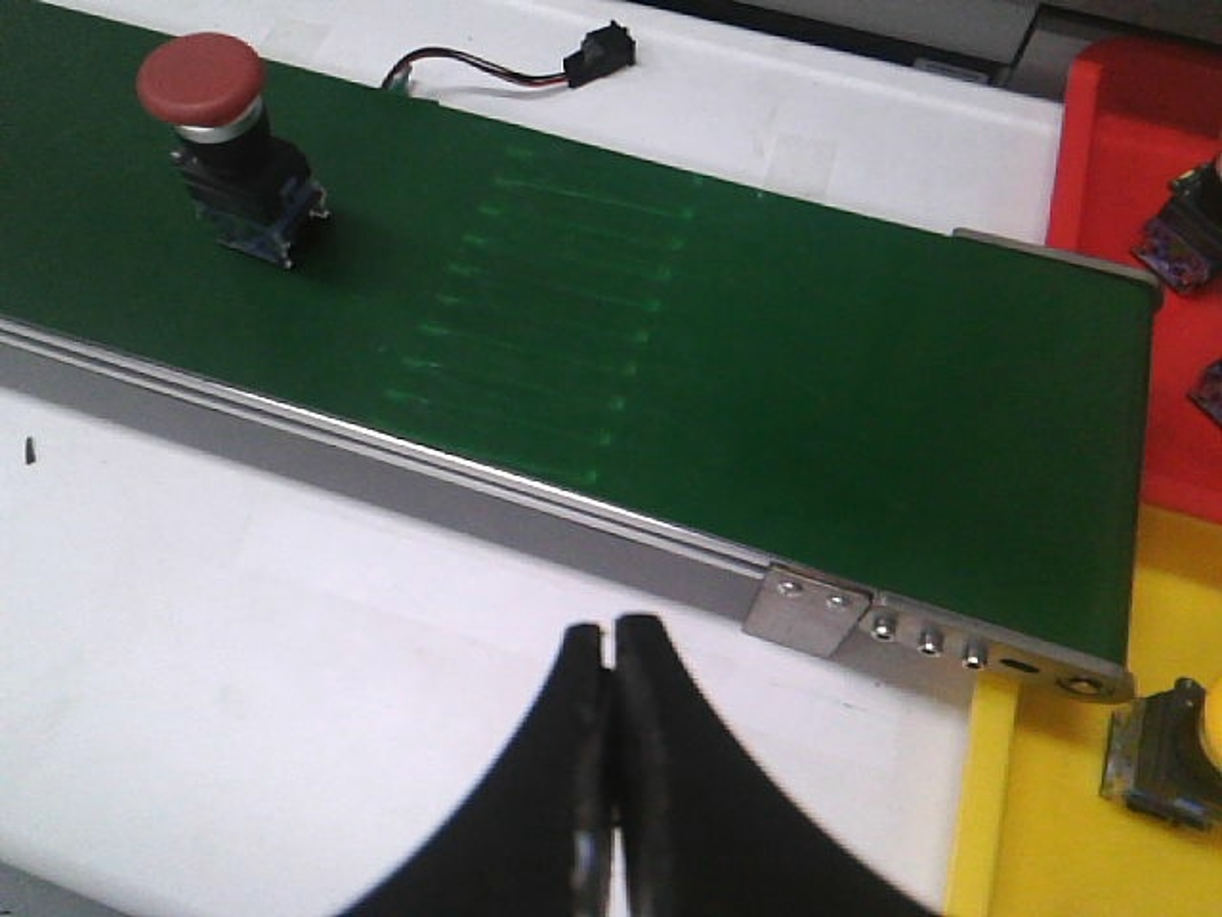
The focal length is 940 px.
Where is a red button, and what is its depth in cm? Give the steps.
Position in the image: (201, 77)
Edges: (138, 79), (262, 79)
Size in the image = 262 - 138 = 124 px
Actual size ≈ 3.7 cm
Distance = focal length × actual size / size in the image = 940 × 3.7 / 124 = 28.0 cm
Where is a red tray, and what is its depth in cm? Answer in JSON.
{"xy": [1142, 100], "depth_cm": 47.2}
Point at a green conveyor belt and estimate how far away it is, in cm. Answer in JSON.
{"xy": [898, 409], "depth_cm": 32.6}
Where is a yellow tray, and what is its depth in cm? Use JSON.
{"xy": [1051, 849], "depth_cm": 32.2}
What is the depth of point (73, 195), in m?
0.366
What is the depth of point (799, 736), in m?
0.340
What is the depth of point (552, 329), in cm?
34.0
